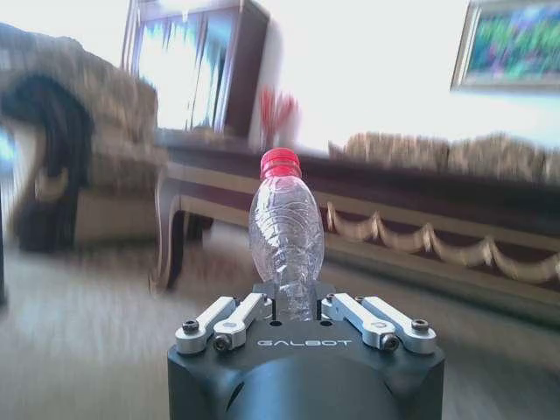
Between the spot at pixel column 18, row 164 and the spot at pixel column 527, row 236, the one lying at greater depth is the spot at pixel column 18, row 164.
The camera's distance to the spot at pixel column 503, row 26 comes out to 219 centimeters.
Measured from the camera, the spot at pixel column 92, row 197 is 135 centimeters away.
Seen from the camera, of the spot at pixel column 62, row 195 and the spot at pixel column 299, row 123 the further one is the spot at pixel column 299, row 123.
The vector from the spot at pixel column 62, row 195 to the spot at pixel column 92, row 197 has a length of 12 centimeters.
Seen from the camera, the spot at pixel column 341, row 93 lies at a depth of 271 centimeters.
